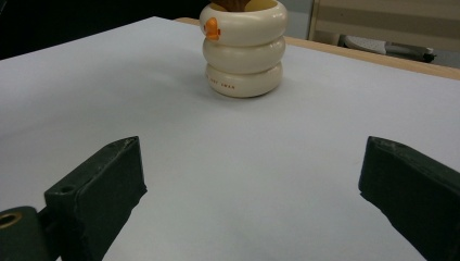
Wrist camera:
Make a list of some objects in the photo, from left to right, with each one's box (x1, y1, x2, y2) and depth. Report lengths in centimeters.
cream ceramic cup: [200, 0, 288, 98]; 25.8 cm
beige chair: [307, 0, 460, 51]; 107.1 cm

